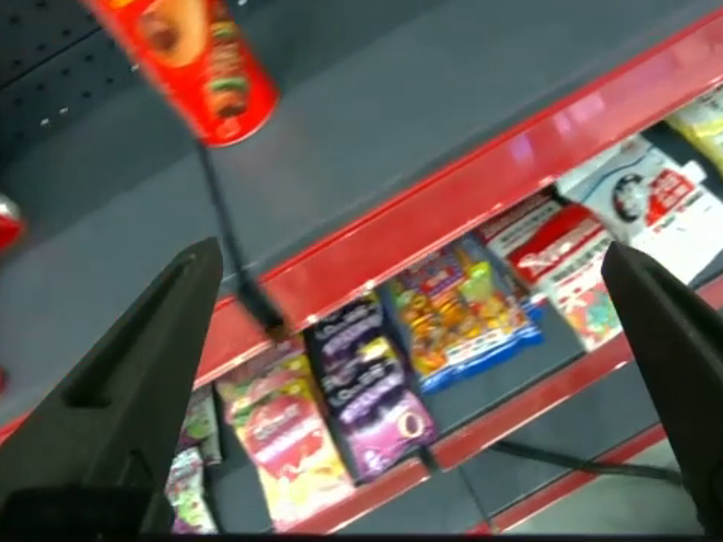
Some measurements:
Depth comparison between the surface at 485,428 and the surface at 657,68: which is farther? Probably the surface at 485,428.
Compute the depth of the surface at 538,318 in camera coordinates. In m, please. Somewhere near 0.630 m.
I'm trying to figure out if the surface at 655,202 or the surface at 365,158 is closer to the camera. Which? The surface at 365,158 is closest.
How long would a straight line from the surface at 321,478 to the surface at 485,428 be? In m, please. Straight line: 0.214 m.
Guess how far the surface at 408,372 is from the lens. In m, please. 0.652 m or so.
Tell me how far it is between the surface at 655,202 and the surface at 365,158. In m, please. I get 0.497 m.
